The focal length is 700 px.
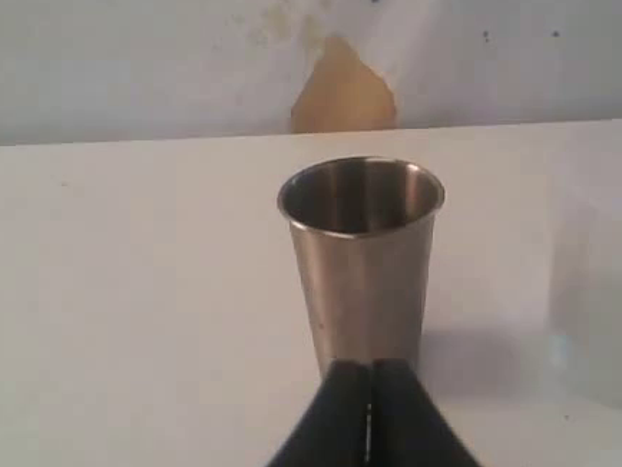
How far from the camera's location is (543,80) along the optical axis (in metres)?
0.711

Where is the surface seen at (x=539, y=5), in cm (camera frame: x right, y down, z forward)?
(22.2, -22.2, 67.0)

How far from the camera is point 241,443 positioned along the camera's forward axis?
383 millimetres

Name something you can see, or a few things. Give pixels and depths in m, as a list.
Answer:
- tumbler [360,260]: 0.345 m

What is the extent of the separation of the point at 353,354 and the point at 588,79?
0.472 m

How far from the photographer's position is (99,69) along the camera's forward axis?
0.720 m

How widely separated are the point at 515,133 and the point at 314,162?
20.6 cm

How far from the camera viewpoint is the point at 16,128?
75.8cm

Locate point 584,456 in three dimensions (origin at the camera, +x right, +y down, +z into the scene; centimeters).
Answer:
(13.9, 11.3, 35.7)

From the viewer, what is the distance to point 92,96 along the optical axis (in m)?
0.736

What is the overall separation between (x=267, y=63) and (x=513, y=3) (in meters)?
0.249

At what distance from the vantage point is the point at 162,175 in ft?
2.187

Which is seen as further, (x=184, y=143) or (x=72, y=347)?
(x=184, y=143)

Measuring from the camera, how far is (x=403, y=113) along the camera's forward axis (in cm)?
73.4

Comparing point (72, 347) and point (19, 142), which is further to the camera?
point (19, 142)

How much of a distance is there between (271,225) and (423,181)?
0.218 m

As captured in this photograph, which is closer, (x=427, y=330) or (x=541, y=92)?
(x=427, y=330)

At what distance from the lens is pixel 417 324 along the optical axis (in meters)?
0.403
